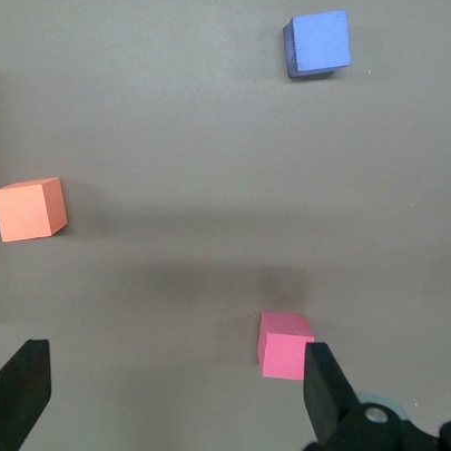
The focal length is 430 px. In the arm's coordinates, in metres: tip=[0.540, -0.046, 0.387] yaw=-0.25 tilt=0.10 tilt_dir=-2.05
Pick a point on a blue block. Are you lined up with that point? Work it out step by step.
Blue block: pixel (317, 49)
Going straight down, the gripper lands at: (204, 180)
Gap right in the image ≈ 0.127 m
Gap up in the image ≈ 0.152 m
Image right, in the arm's axes = (cos(yaw), sin(yaw)) = (cos(-0.25), sin(-0.25)) = (0.969, -0.247)
Image up, in the arm's axes = (-sin(yaw), cos(yaw)) = (0.247, 0.969)
Move = gap right × image right + gap up × image up = 0.127 × (0.969, -0.247) + 0.152 × (0.247, 0.969) = (0.161, 0.116) m
Target = tip + move = (0.540, -0.046) + (0.161, 0.116) = (0.701, 0.070) m
Distance to move = √(0.161² + 0.116²) = 0.198 m
Lined up (within 0.02 m)? 0.198 ≥ 0.02, so no
